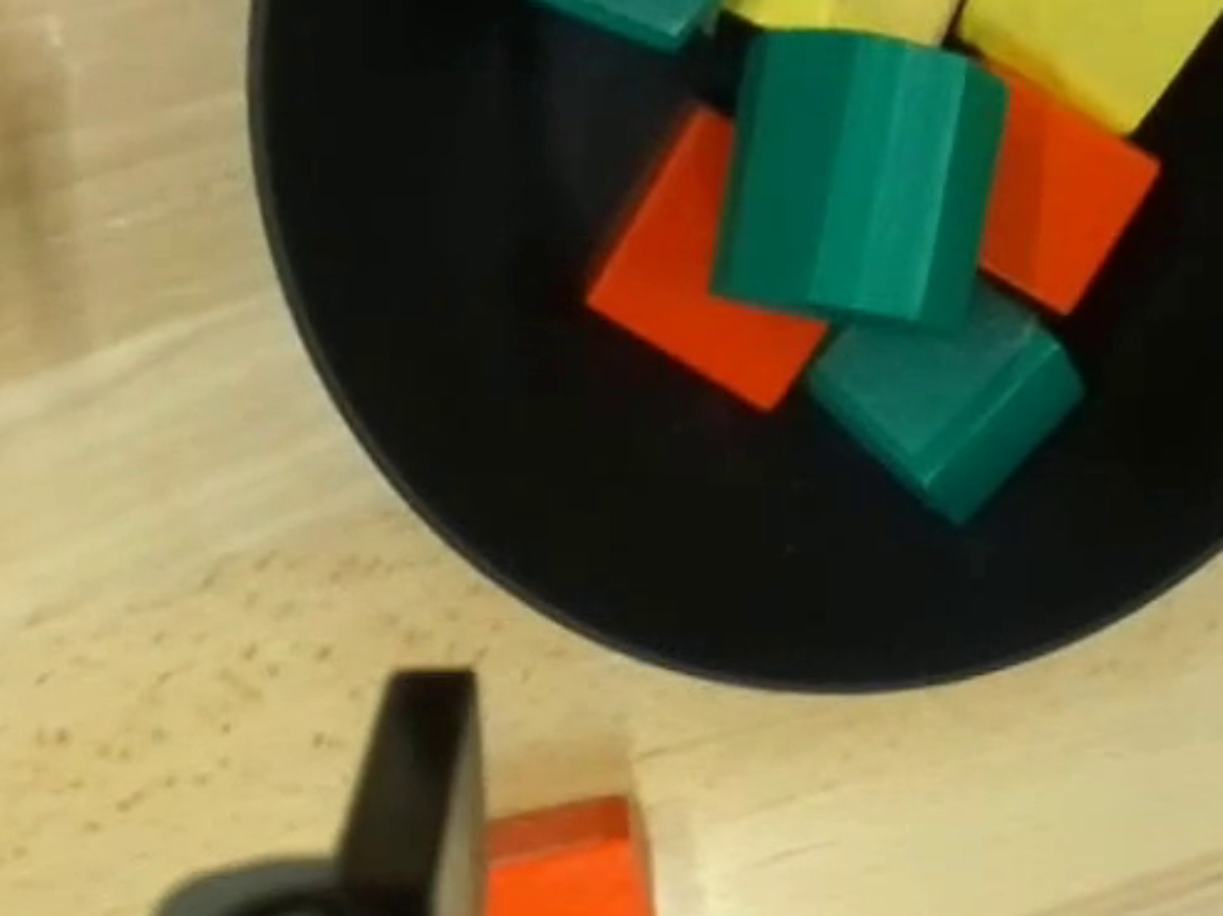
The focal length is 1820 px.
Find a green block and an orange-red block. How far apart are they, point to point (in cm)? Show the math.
Green block: pixel (867, 110), depth: about 25.3 cm
Orange-red block: pixel (569, 880), depth: about 34.4 cm
Difference across the image: about 12.8 cm
Depth difference = 34.4 - 25.3 = 9.1 cm
Straight-line distance = sqrt(difference across the image^2 + depth difference^2) = sqrt(12.8^2 + 9.1^2) = 15.7 cm
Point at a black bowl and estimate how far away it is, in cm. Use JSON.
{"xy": [678, 520], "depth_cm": 30.7}
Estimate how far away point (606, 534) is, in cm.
29.3
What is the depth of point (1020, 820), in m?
0.371
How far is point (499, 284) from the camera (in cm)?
31.1
